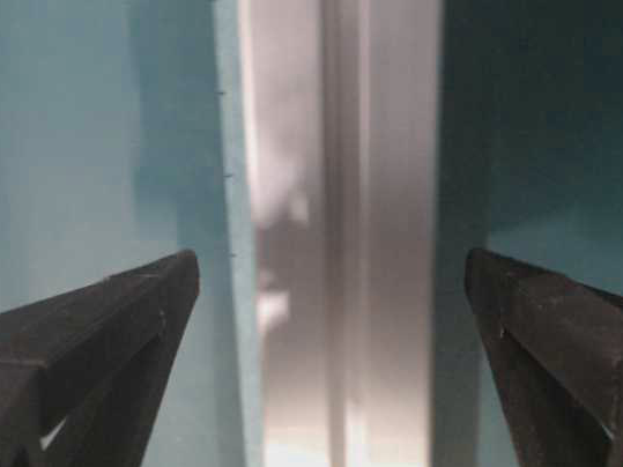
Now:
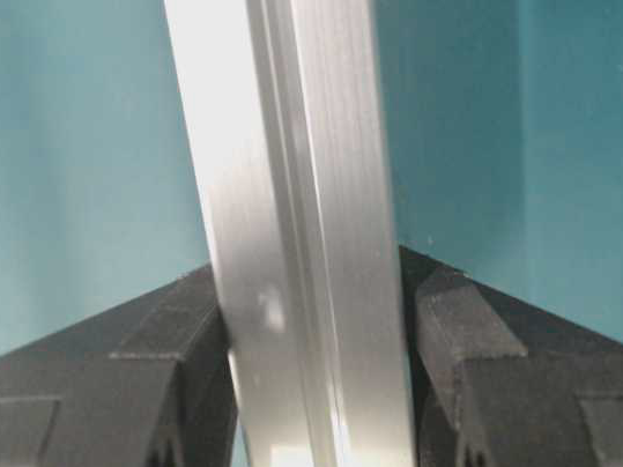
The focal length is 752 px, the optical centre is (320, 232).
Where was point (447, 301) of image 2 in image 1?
on the gripper
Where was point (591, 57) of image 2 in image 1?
out of view
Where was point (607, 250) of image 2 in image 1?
out of view
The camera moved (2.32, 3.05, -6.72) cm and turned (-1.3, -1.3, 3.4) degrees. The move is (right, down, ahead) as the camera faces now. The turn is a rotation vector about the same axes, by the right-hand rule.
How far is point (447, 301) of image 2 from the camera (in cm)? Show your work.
Match in image 1: it moves with the camera, so can't triangulate
Depth by eye ≈ 11.1 cm
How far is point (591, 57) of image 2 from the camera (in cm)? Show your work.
Match in image 1: out of view, so can't triangulate
Depth by eye ≈ 23.9 cm
